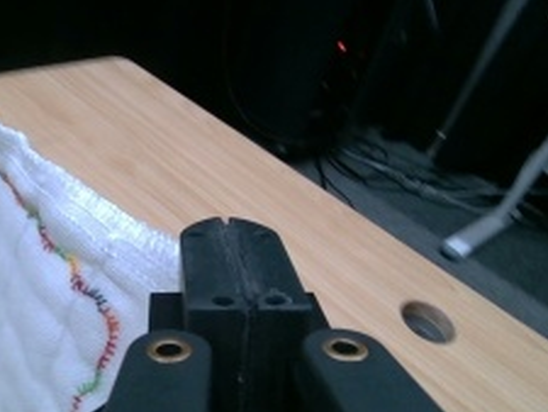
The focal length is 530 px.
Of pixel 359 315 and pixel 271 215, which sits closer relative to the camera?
pixel 359 315

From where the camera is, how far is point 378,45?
1.93 metres

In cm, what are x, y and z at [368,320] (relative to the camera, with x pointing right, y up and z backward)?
(7.9, -9.9, -47.2)

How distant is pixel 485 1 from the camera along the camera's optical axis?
6.503 ft

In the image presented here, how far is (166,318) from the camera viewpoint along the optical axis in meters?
0.09

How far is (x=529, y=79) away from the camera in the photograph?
2026 millimetres

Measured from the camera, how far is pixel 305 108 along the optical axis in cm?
177.8

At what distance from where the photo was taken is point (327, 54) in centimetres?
169.5

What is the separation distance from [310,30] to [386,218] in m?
0.70

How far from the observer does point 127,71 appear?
2.362 feet

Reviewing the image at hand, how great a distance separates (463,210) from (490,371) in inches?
67.68

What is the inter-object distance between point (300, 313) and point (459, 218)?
2.09 metres

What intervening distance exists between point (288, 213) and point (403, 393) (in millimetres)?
501

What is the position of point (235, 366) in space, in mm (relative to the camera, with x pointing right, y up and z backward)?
(-6, -24, -78)

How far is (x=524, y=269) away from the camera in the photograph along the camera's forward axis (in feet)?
6.28

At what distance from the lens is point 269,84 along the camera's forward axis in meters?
1.68

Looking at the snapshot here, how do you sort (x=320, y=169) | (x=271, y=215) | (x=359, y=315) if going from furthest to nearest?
(x=320, y=169) → (x=271, y=215) → (x=359, y=315)

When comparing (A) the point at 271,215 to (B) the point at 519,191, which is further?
(B) the point at 519,191

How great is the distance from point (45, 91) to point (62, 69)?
72 millimetres

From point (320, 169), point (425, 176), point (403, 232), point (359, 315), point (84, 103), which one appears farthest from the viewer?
point (425, 176)

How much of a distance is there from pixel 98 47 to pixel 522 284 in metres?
1.49

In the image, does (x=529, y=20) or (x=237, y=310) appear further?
(x=529, y=20)

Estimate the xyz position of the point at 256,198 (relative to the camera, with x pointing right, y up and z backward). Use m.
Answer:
(-0.020, 0.007, -0.568)
